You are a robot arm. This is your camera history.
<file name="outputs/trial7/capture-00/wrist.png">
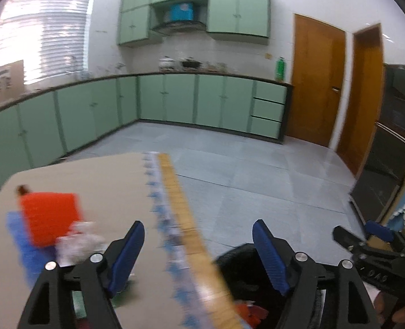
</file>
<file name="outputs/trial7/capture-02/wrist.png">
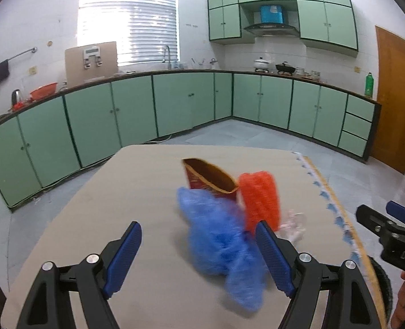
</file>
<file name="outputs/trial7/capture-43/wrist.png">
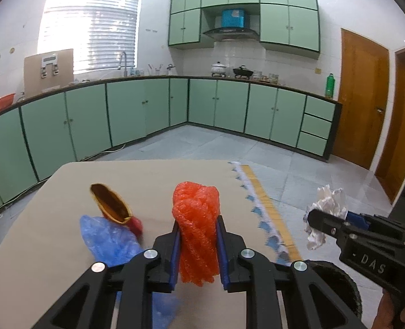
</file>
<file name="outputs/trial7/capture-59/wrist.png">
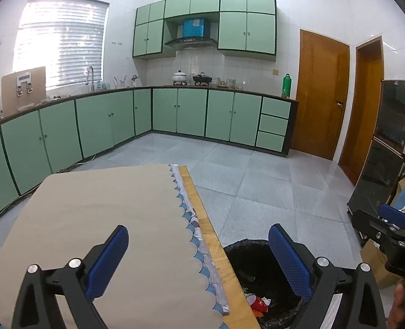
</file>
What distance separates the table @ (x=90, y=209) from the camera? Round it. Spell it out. Thirty-seven centimetres.
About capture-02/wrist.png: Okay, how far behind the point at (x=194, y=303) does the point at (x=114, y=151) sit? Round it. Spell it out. One hundred thirty-seven centimetres.
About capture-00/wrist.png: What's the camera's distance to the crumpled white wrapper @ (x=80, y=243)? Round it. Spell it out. Sixteen centimetres.
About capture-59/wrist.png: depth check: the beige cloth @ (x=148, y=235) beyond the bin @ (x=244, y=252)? No.
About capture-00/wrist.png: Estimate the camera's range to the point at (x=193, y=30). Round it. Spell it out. Two hundred three centimetres.
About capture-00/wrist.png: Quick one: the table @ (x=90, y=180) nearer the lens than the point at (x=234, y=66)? Yes.
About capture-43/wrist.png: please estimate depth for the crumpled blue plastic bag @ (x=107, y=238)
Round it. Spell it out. Fifteen centimetres.
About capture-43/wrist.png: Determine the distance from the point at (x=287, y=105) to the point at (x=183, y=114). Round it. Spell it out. One hundred forty-eight centimetres.
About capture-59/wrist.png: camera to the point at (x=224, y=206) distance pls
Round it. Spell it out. One hundred twenty-two centimetres.
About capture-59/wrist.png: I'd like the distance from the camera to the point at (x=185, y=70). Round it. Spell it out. Two hundred sixty-seven centimetres.
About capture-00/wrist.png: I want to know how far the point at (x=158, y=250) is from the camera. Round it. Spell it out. Twenty-one centimetres.
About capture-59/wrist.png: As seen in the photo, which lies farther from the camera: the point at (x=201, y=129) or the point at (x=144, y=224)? The point at (x=201, y=129).
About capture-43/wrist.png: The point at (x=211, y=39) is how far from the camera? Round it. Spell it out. Two hundred twenty-nine centimetres.
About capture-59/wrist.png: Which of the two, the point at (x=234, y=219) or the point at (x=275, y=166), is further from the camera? The point at (x=275, y=166).
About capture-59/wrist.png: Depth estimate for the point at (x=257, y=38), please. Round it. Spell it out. One hundred seventy-five centimetres.
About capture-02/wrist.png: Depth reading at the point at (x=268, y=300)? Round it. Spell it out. Fourteen centimetres.
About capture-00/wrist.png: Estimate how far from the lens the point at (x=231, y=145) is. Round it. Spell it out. One hundred eighty-eight centimetres.
